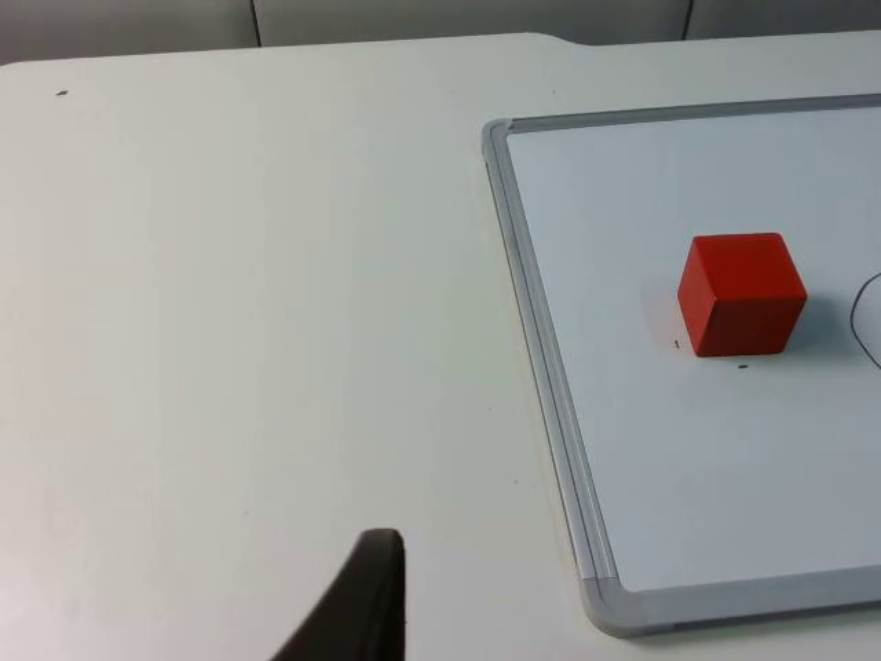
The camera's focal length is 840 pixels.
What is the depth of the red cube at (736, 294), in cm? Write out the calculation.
Physical span ≈ 7.4 cm
Edge pixels: (677, 297), (805, 292)
Span in pixels = √((805 - 677)² + (297 - 292)²) = 128 px
Depth = focal length × physical span / span in pixels = 840 × 7.4 / 128 = 48.6 cm
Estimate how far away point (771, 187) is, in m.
0.585
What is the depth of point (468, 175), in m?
0.608
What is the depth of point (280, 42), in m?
0.776
